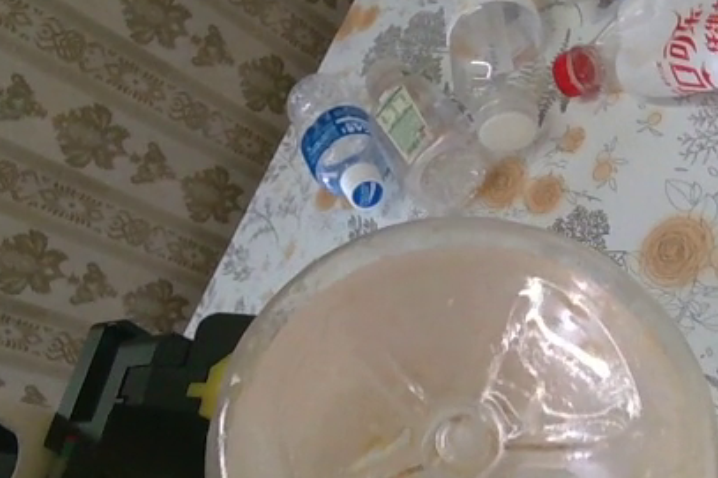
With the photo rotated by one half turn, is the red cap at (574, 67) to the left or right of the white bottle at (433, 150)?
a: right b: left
b

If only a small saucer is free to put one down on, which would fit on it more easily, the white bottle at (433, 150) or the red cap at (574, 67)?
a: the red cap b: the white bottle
a

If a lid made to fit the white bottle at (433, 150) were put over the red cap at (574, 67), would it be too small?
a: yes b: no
b

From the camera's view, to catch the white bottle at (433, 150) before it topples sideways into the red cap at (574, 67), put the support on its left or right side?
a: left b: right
b

